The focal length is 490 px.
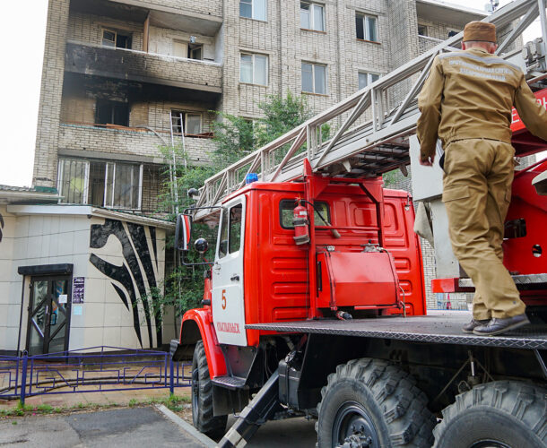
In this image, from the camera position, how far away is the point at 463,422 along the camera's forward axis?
8.50ft

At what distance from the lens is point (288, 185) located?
5.84 meters

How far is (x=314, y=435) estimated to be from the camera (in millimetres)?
6871

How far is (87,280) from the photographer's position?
13.3m

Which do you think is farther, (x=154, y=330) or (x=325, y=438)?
(x=154, y=330)

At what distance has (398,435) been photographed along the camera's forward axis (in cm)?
310

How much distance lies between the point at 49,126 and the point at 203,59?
6.74 meters

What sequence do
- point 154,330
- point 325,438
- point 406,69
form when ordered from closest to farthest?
point 325,438 → point 406,69 → point 154,330

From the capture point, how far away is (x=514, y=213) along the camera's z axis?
3221mm

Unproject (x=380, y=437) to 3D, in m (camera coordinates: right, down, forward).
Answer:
(0.70, 1.40, 3.21)

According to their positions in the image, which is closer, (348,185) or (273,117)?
(348,185)

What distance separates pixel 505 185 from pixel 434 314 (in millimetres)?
3367

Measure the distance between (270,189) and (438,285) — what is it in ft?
8.55

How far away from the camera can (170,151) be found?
17.0 metres

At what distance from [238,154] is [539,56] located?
13.0 metres

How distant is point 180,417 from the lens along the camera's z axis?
785cm

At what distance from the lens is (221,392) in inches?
245

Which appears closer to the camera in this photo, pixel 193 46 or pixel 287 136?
pixel 287 136

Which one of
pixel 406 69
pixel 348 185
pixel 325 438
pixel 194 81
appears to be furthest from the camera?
pixel 194 81

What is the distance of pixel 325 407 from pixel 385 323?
0.91m

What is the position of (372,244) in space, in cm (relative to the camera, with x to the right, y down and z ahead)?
(120, 24, 594)

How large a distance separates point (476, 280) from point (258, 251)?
296 centimetres

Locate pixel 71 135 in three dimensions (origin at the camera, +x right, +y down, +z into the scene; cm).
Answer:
(-698, -305, 1691)
